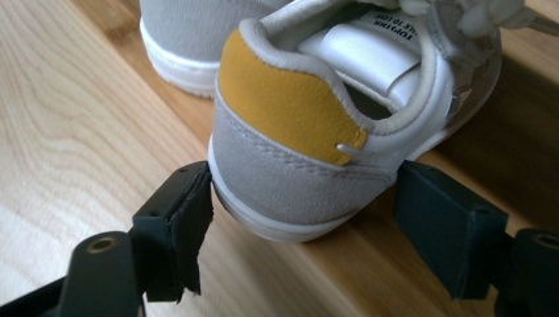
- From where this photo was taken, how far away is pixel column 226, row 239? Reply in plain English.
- Pixel column 226, row 239 lies at roughly 12.2 centimetres from the camera.
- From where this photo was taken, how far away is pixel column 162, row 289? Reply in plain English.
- Pixel column 162, row 289 lies at roughly 6.8 centimetres from the camera.
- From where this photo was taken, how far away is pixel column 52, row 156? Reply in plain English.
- Pixel column 52, row 156 lies at roughly 13.4 centimetres from the camera.
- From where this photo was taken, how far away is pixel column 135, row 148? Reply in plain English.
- Pixel column 135, row 148 lies at roughly 13.7 centimetres from the camera.
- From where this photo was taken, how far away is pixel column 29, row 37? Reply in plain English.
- Pixel column 29, row 37 lies at roughly 16.3 centimetres from the camera.
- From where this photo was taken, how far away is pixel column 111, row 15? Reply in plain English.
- Pixel column 111, row 15 lies at roughly 17.3 centimetres from the camera.
